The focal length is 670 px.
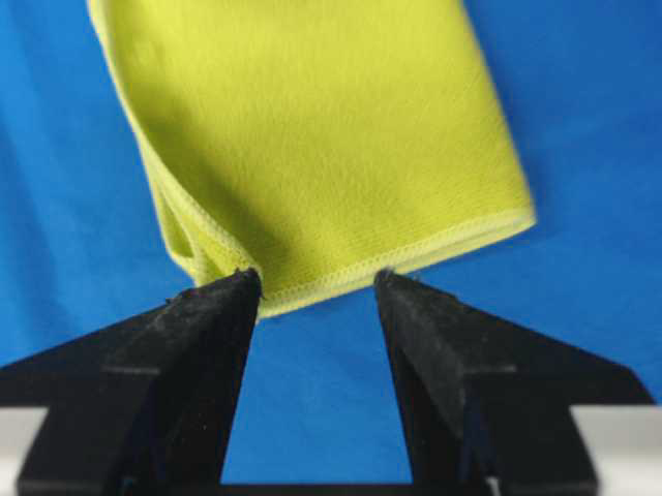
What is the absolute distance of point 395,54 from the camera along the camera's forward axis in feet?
0.847

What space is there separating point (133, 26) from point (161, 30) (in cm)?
1.1

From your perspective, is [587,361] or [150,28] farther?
[150,28]

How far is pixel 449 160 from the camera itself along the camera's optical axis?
24.9cm

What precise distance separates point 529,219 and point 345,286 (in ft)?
0.238

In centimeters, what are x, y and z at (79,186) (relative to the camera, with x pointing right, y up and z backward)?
(-10.3, 3.0, -28.1)

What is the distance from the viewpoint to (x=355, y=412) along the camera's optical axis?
26.2 centimetres

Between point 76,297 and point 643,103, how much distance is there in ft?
0.789

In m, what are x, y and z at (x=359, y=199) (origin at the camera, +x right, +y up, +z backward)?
(0.012, 0.022, -0.256)

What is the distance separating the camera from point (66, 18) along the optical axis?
0.288 metres

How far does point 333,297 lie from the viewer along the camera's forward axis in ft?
0.853

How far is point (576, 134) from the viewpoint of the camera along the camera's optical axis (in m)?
0.265

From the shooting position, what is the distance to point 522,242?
26.3 centimetres

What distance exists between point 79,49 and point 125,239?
0.280 ft

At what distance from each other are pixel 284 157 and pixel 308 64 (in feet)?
0.123

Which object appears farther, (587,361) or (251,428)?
(251,428)

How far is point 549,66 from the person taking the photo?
0.269 meters

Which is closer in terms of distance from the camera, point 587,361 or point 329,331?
point 587,361

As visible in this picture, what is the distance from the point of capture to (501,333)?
10.0 centimetres

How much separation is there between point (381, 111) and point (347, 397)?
112 millimetres

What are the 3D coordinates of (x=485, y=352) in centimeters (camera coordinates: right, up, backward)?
(2.2, -1.3, -9.2)
